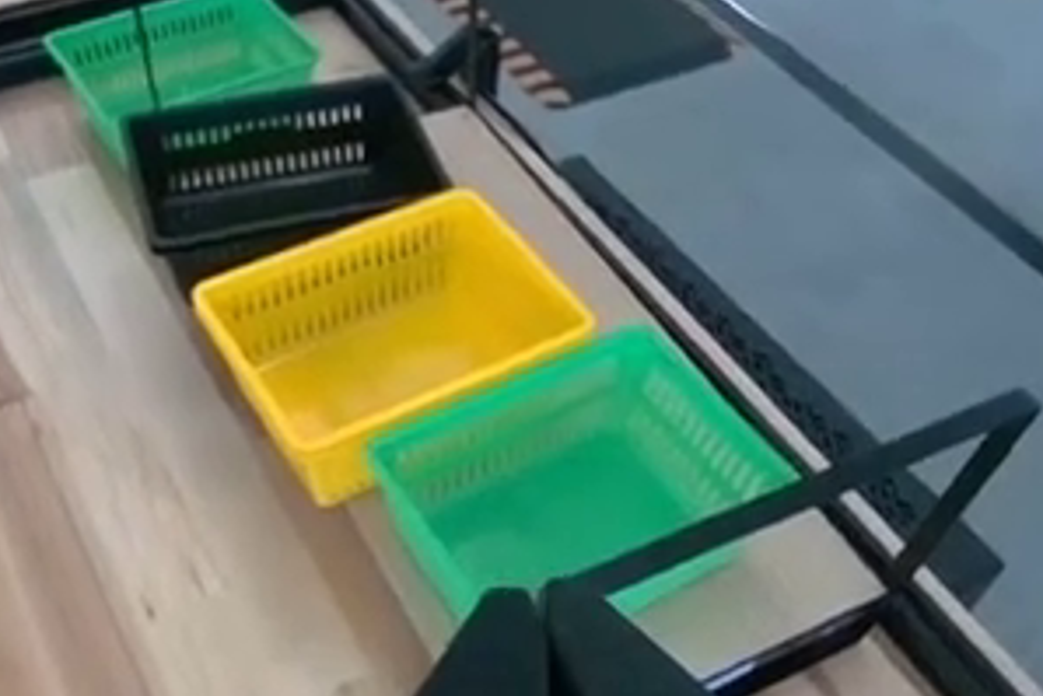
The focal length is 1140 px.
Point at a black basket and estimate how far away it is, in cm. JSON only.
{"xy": [267, 169], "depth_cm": 66.3}
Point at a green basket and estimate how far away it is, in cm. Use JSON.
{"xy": [600, 452], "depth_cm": 55.5}
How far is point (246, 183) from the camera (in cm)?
66.3
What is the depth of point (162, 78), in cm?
80.4
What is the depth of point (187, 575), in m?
0.556
